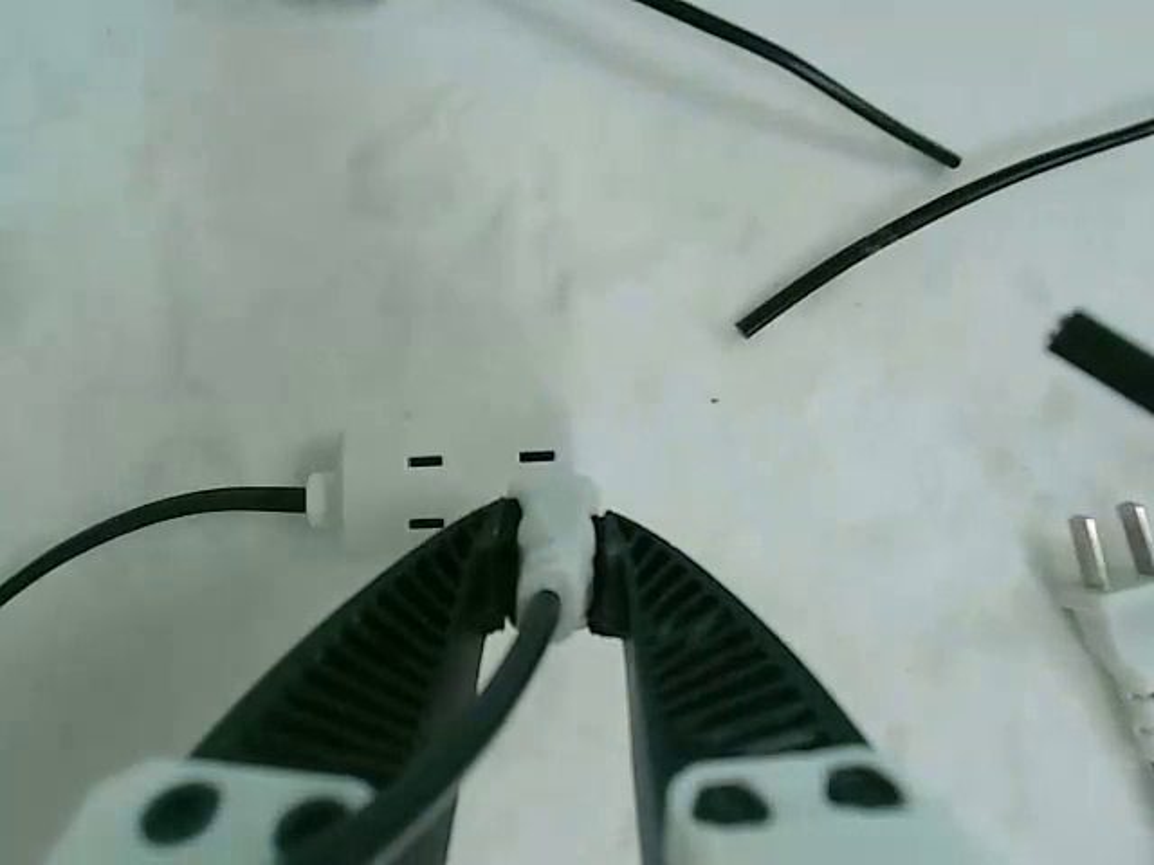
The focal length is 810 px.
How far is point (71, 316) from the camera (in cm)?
17.7
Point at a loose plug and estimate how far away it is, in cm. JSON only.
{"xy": [1126, 631], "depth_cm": 18.1}
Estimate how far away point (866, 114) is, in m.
0.190
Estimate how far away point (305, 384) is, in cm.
17.8
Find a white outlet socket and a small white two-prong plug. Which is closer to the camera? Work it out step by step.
White outlet socket: pixel (430, 489), depth ≈ 17.7 cm
Small white two-prong plug: pixel (556, 530), depth ≈ 12.6 cm
Depths: 12.6 < 17.7
Answer: small white two-prong plug
